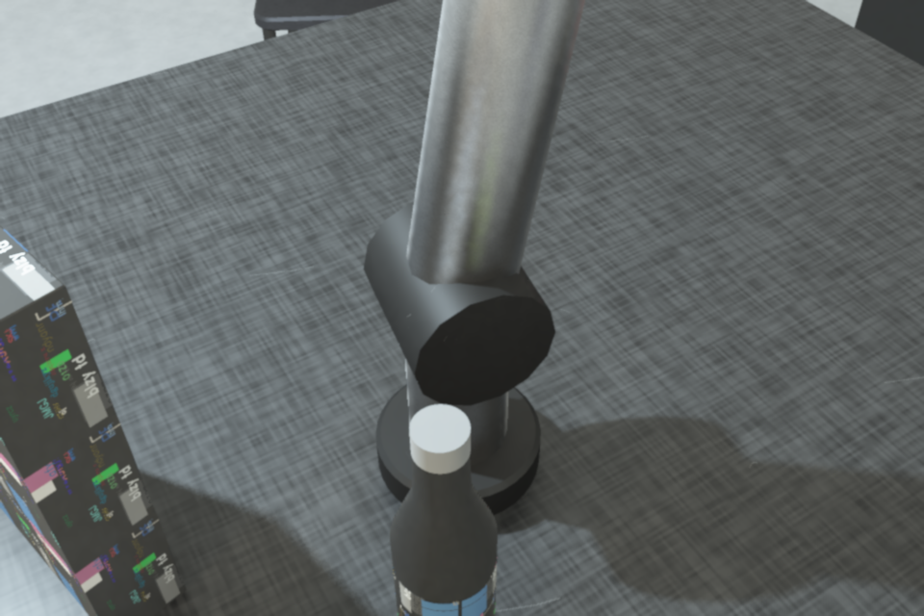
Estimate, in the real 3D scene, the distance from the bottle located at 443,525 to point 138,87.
~79.7 cm.

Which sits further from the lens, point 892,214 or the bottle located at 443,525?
Point 892,214.

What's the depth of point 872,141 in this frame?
~104.2 cm.

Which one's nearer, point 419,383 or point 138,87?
Point 419,383.

